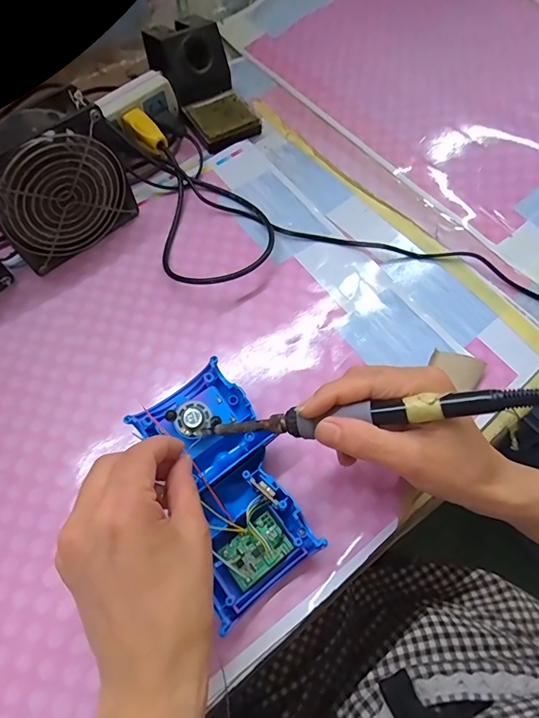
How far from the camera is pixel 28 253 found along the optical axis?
1.261 ft

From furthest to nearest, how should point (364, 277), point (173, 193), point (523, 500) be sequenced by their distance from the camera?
point (173, 193)
point (364, 277)
point (523, 500)

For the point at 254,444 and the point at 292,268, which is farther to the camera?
the point at 292,268

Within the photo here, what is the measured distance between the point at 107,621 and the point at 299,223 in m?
0.367

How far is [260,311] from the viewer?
1.276 feet

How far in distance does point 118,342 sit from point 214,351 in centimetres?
8.7

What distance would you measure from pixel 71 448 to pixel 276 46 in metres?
0.555

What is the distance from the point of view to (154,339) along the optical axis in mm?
377

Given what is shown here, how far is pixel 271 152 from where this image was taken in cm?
47.9

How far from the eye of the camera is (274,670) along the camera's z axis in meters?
0.406

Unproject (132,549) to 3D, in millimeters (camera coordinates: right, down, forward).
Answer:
(-61, 84, 188)

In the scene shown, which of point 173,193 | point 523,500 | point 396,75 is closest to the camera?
point 523,500

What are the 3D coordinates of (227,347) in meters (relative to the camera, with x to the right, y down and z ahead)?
(-0.036, -0.010, 0.373)

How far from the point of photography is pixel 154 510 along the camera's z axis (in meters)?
0.204

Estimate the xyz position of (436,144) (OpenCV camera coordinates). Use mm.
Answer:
(185, -237, 471)

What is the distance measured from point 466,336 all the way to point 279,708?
1.221 ft

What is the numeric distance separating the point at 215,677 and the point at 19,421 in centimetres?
24.0

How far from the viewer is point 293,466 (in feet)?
1.073

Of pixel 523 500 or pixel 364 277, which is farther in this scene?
pixel 364 277

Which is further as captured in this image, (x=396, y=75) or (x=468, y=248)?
(x=396, y=75)

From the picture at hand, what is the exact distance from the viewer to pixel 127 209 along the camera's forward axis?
42.6 cm

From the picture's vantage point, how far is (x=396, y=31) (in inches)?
21.77

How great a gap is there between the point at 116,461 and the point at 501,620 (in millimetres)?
409
